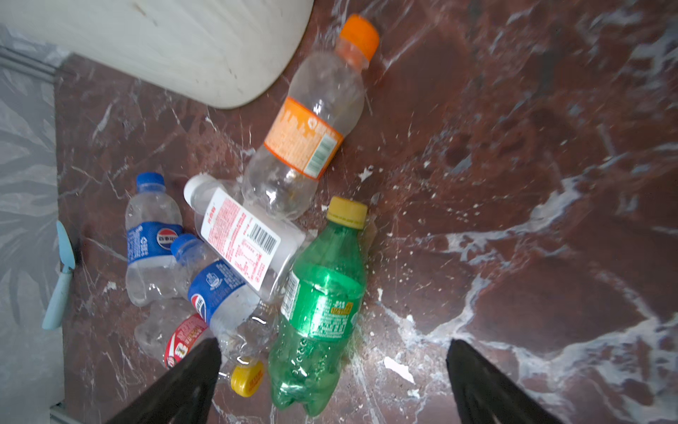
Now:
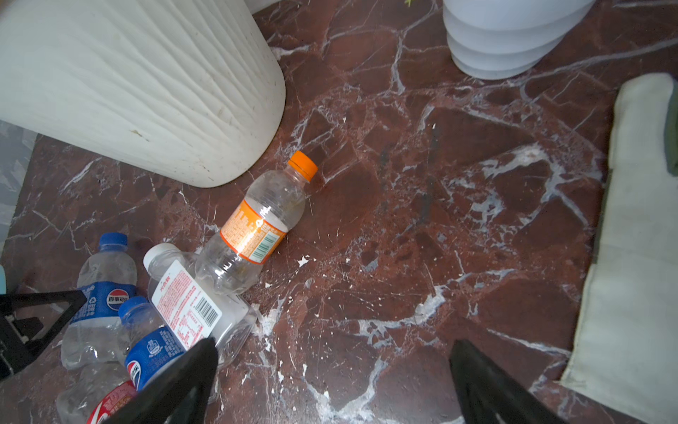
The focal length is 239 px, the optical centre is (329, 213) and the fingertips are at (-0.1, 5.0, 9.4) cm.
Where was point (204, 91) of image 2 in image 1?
out of view
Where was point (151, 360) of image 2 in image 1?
[213, 293]
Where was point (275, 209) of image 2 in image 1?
[329, 106]
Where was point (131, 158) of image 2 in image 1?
[143, 62]
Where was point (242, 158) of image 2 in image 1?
[273, 54]
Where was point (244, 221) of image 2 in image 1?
[293, 122]
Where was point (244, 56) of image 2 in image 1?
out of view
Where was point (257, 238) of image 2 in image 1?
[312, 144]
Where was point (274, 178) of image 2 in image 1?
[322, 63]
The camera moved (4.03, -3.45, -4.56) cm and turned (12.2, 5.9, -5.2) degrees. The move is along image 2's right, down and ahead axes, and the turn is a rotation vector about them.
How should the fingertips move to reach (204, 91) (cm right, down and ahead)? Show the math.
Match in image 1: out of view, so can't triangulate
Depth by eye ≈ 21.8 cm
Right of the camera ≈ -11.4 cm
Down from the camera ≈ -10.4 cm
From the fingertips = (right, down, depth) − fingertips = (-11.4, -10.4, 21.8) − (-0.1, 5.0, 9.4) = (-11.3, -15.4, 12.4) cm
If I closed now, would that point be between the fingertips? no
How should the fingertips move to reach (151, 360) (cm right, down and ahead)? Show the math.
Match in image 1: (213, 293)
Lens distortion: small, but non-square pixels can throw off triangulation
Depth by eye ≈ 23.6 cm
Right of the camera ≈ -17.6 cm
Down from the camera ≈ 13.6 cm
From the fingertips = (right, down, depth) − fingertips = (-17.6, 13.6, 23.6) − (-0.1, 5.0, 9.4) = (-17.5, 8.6, 14.2) cm
If I closed now, would that point be between the fingertips? no
